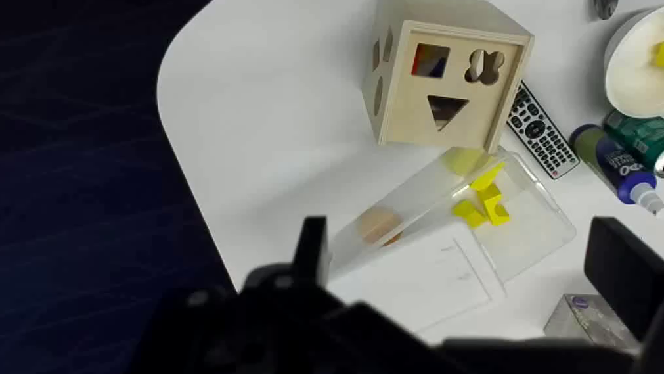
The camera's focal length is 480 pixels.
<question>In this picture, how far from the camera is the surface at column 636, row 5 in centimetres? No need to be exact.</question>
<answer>60 cm</answer>
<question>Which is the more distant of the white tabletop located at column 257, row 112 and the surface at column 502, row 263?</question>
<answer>the surface at column 502, row 263</answer>
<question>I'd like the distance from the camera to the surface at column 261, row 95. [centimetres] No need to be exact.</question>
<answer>64 cm</answer>
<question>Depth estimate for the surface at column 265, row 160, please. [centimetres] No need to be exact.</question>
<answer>70 cm</answer>
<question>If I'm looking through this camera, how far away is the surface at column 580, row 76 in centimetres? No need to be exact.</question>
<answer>65 cm</answer>
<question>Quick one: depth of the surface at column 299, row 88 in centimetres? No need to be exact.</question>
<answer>64 cm</answer>
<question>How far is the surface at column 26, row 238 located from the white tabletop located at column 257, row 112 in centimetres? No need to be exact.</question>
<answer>147 cm</answer>
